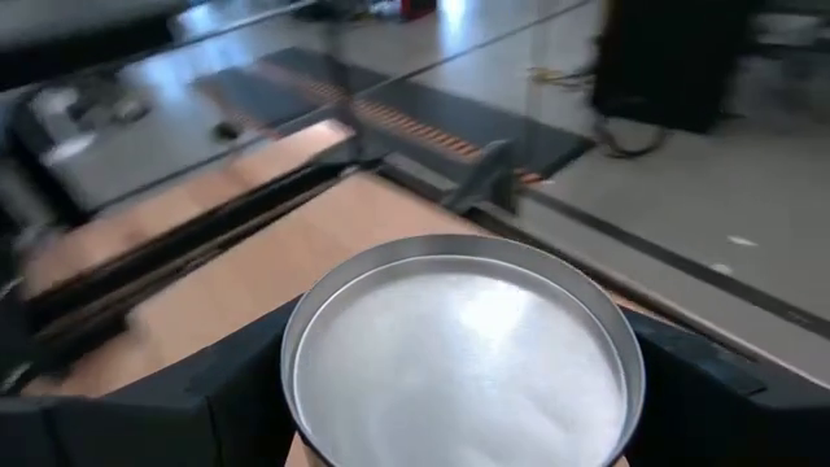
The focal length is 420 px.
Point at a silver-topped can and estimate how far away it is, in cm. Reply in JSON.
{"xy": [463, 350], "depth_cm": 8.7}
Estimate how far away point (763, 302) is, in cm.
125.6
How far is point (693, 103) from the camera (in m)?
1.930
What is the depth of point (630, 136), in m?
2.000
